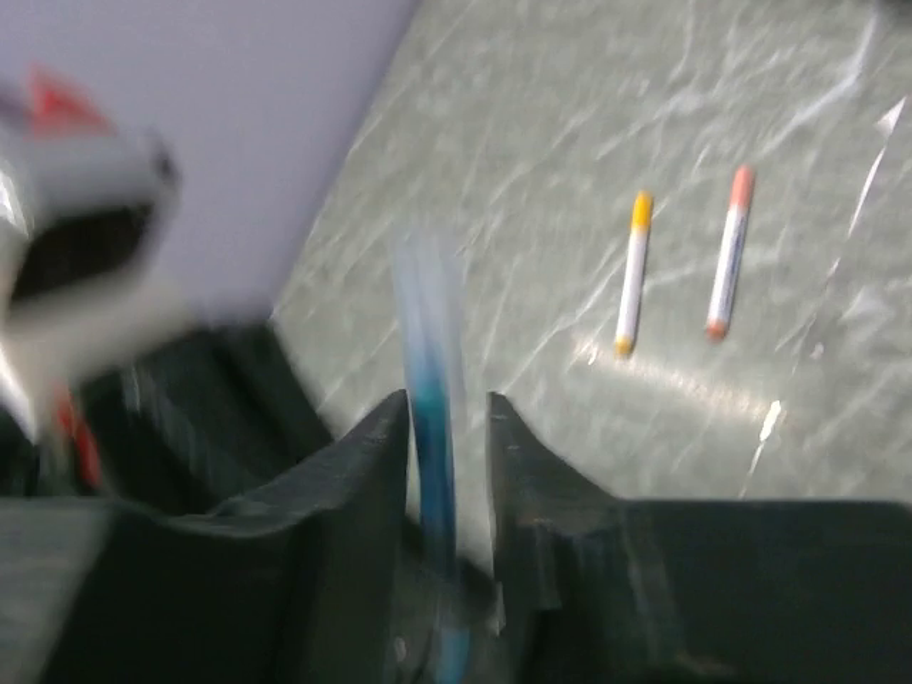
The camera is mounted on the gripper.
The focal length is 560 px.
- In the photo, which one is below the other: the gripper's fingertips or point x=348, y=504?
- point x=348, y=504
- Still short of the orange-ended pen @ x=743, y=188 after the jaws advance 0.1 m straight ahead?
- yes
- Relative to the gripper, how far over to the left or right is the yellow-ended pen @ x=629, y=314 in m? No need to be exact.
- right by 0.12 m
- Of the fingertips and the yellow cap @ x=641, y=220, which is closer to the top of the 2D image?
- the yellow cap @ x=641, y=220
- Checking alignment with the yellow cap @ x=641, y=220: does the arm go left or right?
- right
